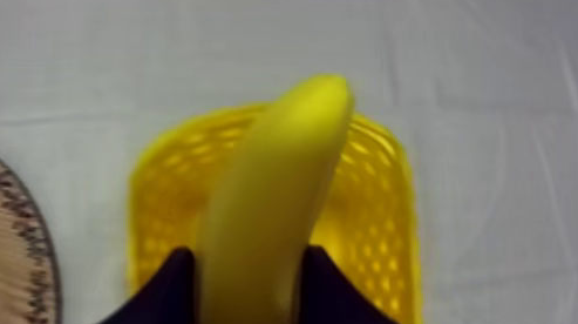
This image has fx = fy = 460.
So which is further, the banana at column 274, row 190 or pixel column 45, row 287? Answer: Pixel column 45, row 287.
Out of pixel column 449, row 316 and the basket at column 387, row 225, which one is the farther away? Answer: Pixel column 449, row 316.
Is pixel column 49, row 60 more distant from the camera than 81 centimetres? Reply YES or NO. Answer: NO.
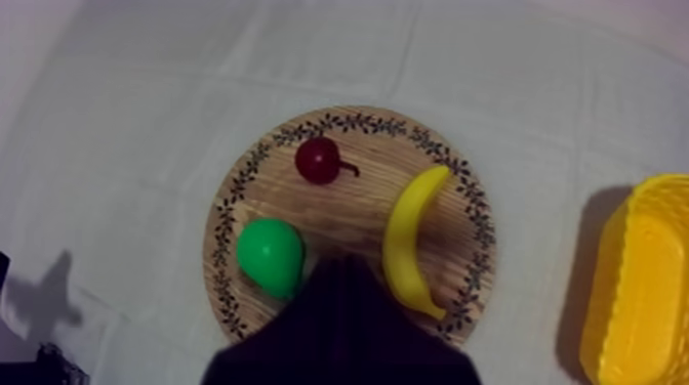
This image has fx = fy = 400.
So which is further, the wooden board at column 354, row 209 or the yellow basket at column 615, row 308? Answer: The wooden board.
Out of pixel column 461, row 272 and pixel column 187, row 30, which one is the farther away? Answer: Pixel column 187, row 30.
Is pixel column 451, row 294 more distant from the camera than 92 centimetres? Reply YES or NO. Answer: NO.
